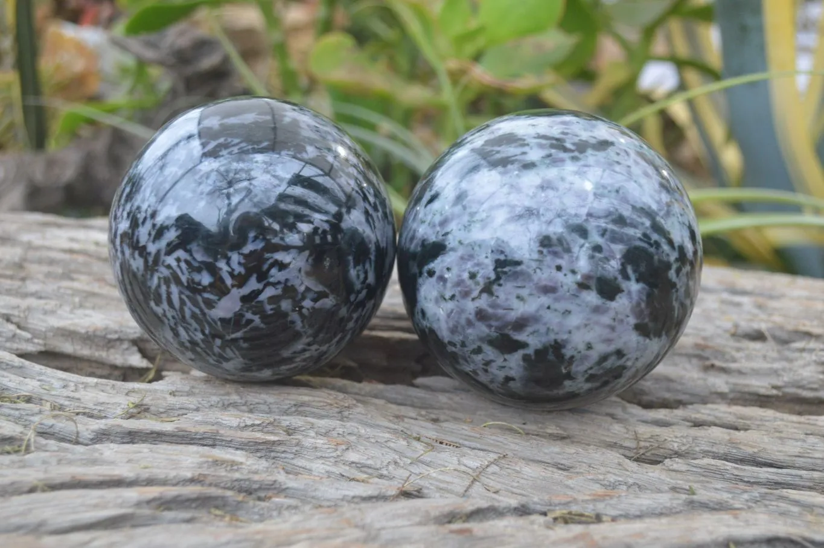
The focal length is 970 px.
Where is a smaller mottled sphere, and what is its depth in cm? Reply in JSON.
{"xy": [549, 258], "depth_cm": 20.5}
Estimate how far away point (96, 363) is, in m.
0.240
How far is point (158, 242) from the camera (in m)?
0.210
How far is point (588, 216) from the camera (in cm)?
20.5
